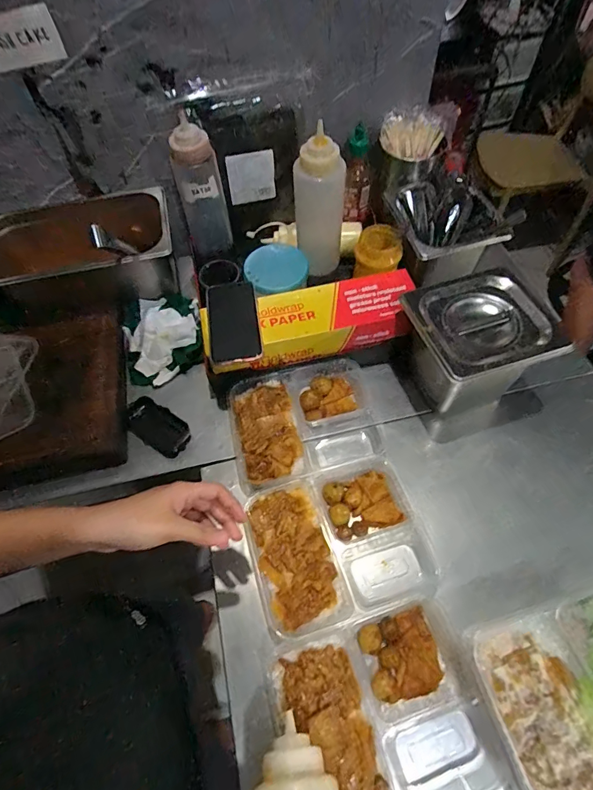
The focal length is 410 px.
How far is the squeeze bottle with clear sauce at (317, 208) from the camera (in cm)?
65.6
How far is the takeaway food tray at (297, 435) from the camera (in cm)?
62.8
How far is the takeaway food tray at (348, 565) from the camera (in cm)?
53.0
